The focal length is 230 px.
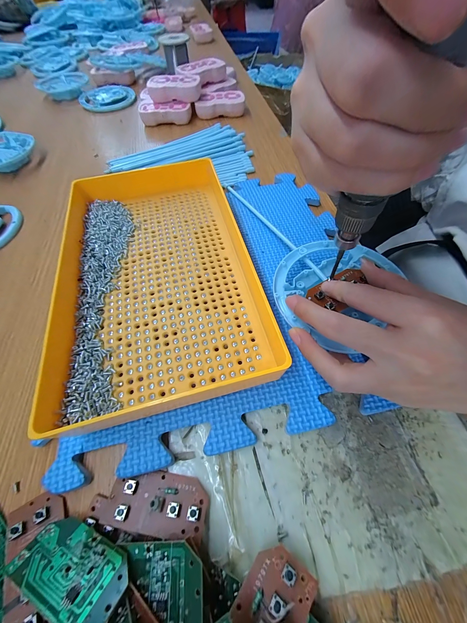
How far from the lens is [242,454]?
5.94 inches

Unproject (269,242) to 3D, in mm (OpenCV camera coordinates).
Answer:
(38, -71, 235)

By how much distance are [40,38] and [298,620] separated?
1195 millimetres

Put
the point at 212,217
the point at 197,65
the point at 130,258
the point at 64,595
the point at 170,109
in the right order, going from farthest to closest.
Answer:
the point at 197,65, the point at 170,109, the point at 212,217, the point at 130,258, the point at 64,595

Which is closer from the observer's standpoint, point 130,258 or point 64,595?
point 64,595

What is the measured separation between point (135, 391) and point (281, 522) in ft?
0.392

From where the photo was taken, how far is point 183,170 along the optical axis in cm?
25.3

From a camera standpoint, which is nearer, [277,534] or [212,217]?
[277,534]

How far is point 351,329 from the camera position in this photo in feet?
0.425

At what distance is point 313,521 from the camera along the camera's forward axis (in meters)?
0.132

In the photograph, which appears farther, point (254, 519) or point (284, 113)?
point (284, 113)

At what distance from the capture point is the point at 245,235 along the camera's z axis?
24.2 cm

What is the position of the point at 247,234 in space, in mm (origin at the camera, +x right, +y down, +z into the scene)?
(15, -83, 243)

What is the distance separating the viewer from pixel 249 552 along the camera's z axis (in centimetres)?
12.6

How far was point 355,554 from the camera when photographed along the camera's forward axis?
0.125m

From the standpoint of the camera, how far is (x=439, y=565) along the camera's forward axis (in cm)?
12.2

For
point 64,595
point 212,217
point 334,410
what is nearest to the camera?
point 64,595

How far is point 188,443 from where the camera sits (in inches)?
6.10

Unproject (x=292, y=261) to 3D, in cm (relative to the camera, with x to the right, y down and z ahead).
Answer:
(5.2, -4.4, 20.0)

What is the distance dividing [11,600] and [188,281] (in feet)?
0.673

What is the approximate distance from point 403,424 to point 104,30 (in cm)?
115.4

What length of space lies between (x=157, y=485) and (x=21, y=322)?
19.1 cm

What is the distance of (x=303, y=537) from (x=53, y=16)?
1.284 meters
